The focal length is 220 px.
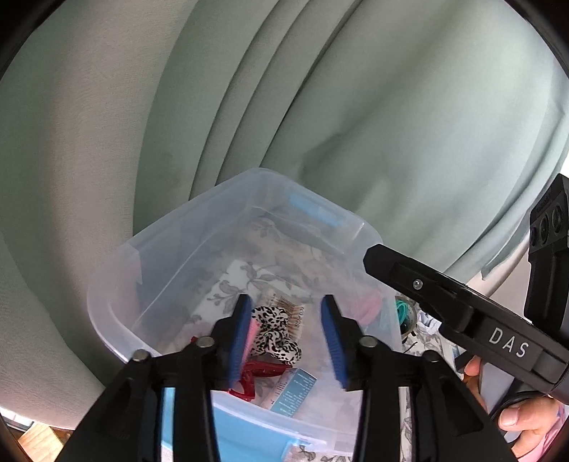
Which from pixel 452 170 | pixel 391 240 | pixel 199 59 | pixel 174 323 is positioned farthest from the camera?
pixel 391 240

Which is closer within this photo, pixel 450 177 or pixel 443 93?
pixel 443 93

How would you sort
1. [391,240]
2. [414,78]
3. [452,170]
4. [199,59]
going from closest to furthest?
[199,59], [414,78], [452,170], [391,240]

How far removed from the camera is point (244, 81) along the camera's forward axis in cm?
23.5

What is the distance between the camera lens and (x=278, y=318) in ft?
0.87

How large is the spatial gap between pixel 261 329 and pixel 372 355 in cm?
20.0

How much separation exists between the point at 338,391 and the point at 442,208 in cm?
39.8

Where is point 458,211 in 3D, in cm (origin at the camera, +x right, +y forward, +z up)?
(36.5, 35.6, 4.7)

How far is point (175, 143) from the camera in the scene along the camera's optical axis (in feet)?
0.68

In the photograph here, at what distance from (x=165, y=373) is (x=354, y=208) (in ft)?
1.47

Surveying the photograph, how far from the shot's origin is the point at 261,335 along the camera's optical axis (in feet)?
0.78

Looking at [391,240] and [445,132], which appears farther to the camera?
[391,240]

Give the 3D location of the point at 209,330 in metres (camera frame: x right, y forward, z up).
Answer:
(-0.100, 0.260, -0.131)

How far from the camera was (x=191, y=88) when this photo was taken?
0.574 ft

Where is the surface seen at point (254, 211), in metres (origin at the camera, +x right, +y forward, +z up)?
(-0.049, 0.358, 0.032)

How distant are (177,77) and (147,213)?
164 mm

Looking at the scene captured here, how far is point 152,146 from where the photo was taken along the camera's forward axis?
18.9cm

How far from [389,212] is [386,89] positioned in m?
0.25

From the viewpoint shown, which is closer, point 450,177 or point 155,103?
point 155,103

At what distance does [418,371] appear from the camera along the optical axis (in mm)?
58

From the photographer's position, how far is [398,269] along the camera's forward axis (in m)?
0.10

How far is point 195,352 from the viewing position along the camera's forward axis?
0.218 ft

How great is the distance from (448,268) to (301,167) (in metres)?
0.43
